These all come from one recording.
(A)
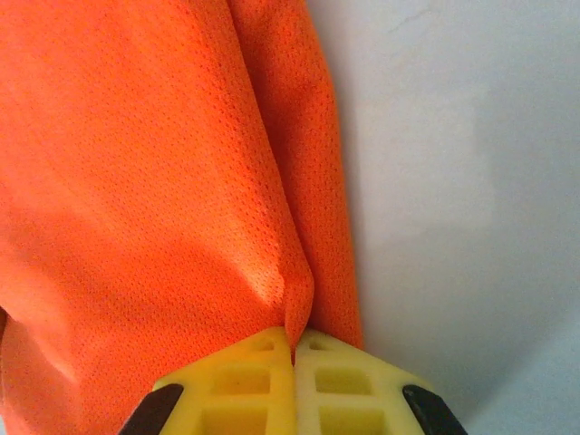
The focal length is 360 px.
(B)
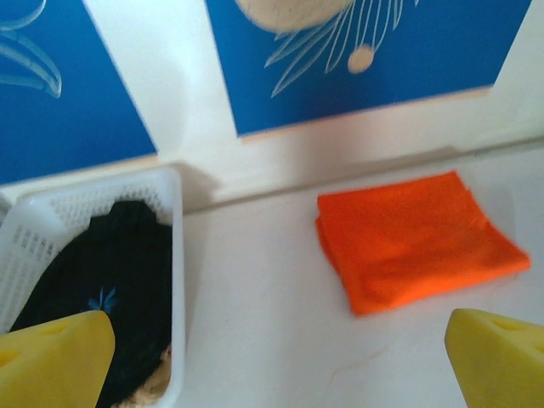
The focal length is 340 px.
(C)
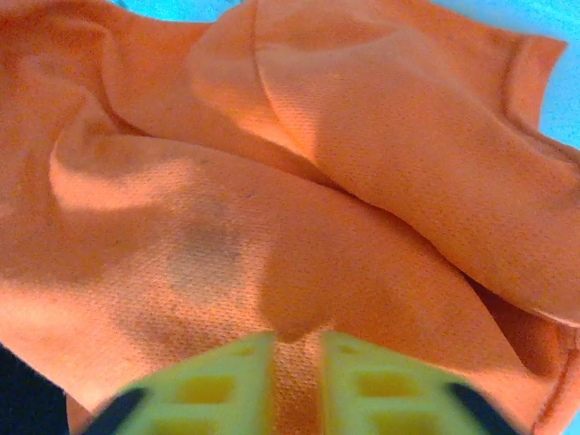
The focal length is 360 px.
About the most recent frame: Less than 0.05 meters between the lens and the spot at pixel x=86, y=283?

Nope.

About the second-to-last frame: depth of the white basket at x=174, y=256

0.415 meters.

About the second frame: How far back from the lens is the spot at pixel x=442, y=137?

0.589 meters.

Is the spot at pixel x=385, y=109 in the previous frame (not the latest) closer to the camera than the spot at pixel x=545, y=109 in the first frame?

Nope.

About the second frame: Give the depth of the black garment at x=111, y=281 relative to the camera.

0.451 meters.

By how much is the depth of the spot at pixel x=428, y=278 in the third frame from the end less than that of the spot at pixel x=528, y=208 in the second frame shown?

0.448 meters.

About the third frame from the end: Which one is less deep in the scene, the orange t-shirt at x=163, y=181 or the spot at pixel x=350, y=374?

The spot at pixel x=350, y=374.

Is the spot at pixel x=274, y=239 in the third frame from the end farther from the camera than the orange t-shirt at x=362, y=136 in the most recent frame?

Nope.

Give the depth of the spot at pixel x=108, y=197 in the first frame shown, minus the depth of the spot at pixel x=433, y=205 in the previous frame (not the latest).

-0.401 meters.

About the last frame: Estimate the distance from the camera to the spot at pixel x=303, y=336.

0.093 meters.

